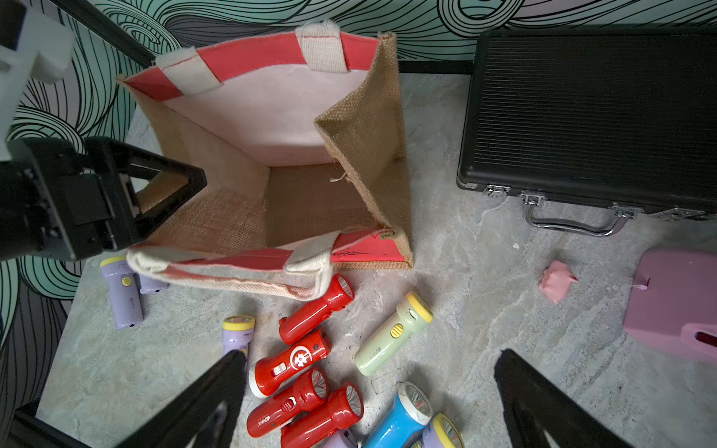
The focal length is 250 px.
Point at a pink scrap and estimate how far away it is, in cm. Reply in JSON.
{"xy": [558, 277], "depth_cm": 31.6}
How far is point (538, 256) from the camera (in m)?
0.349
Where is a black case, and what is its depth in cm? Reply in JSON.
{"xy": [591, 114], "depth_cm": 31.1}
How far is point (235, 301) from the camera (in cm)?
42.7
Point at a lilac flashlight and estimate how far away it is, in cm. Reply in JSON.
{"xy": [237, 325], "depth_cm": 38.1}
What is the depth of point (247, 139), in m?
0.346
